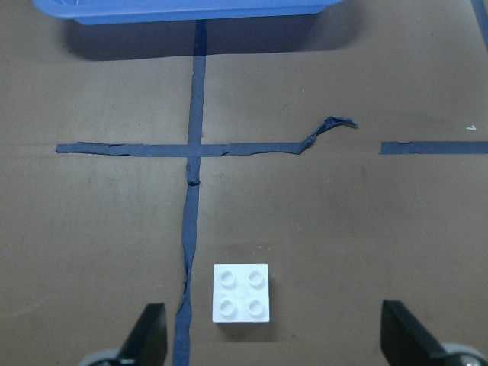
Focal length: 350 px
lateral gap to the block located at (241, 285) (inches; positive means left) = 0.6
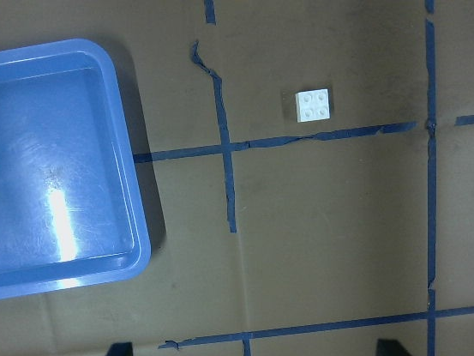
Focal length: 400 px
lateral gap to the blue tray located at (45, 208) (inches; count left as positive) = 8.8
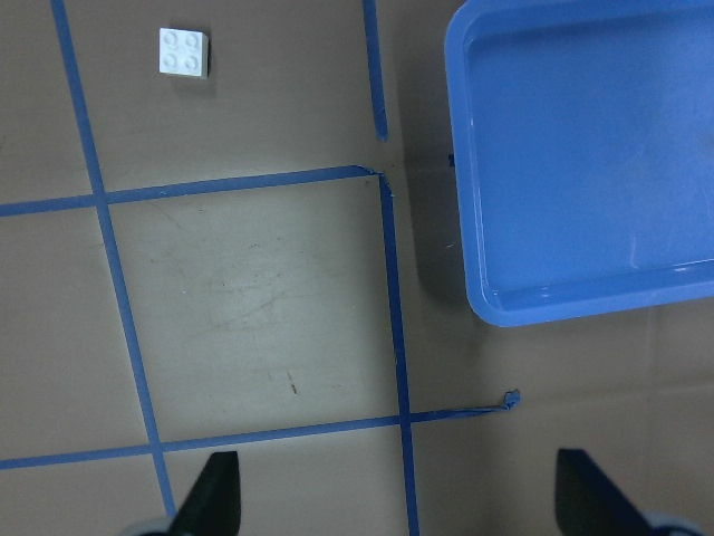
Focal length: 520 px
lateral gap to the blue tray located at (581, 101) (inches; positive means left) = -6.8
